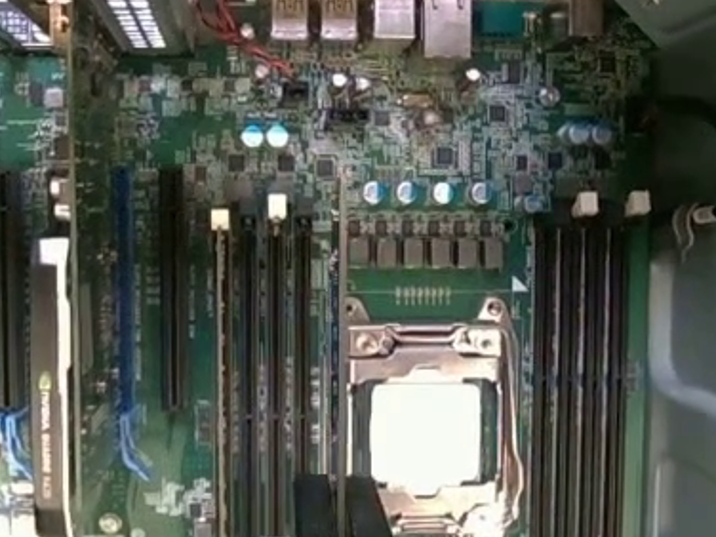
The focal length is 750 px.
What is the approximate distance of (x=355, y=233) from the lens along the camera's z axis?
0.290m

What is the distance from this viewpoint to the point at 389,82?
11.39 inches

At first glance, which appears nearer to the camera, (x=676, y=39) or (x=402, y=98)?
(x=676, y=39)

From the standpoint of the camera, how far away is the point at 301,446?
28.8cm

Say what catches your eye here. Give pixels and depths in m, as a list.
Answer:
- CPU socket (427,435): 0.290 m

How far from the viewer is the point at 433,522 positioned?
29.5cm

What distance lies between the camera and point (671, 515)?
29.7 centimetres

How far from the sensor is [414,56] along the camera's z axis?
27.5cm

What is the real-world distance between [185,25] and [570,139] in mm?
150

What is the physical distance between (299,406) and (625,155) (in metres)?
0.161

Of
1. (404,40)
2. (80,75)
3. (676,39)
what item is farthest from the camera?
(404,40)

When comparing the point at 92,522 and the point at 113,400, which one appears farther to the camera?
the point at 92,522

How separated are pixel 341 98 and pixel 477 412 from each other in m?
0.131

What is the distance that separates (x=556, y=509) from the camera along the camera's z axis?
0.306m

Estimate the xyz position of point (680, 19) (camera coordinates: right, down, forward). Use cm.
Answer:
(9.6, -7.4, 23.3)

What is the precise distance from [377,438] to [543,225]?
0.104 meters

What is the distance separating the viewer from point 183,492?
0.284m

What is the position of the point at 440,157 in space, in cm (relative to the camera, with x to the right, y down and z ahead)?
(3.1, -4.3, 29.3)
